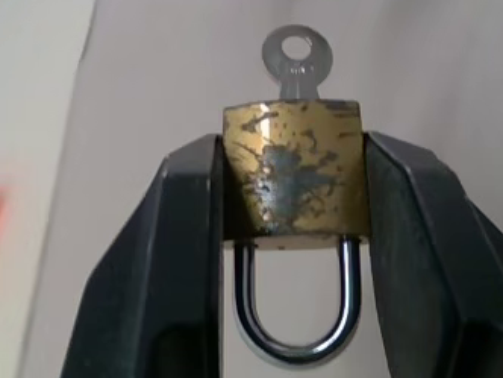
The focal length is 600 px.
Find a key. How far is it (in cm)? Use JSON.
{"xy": [294, 69], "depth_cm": 9.7}
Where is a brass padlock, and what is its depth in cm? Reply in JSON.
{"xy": [291, 170], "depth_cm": 8.7}
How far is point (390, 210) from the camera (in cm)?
8.0
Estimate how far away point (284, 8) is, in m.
0.234
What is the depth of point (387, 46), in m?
0.182
